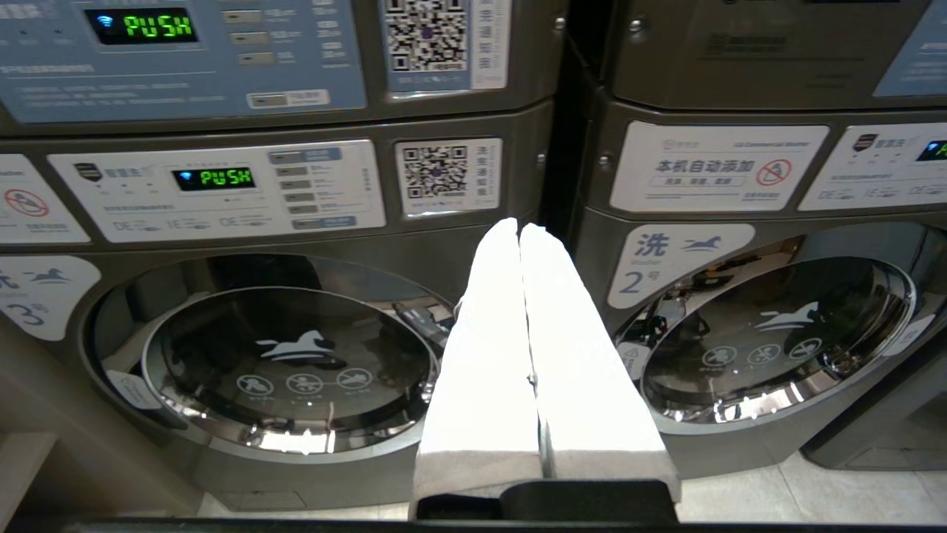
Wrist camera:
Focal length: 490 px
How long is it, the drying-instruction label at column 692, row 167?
About 194 millimetres
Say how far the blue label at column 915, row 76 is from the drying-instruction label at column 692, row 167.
About 191 millimetres
